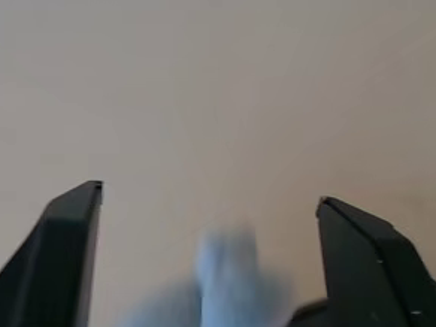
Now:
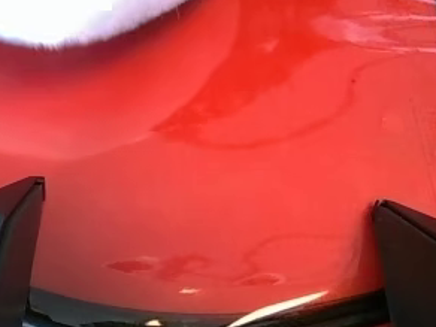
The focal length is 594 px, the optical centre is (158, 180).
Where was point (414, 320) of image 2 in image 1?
on the gripper
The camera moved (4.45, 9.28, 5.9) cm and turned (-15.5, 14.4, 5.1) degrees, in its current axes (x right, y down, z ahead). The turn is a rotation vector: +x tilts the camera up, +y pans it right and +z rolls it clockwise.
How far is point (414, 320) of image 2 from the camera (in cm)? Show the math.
Match in image 1: it moves with the camera, so can't triangulate
Depth ~ 10.5 cm
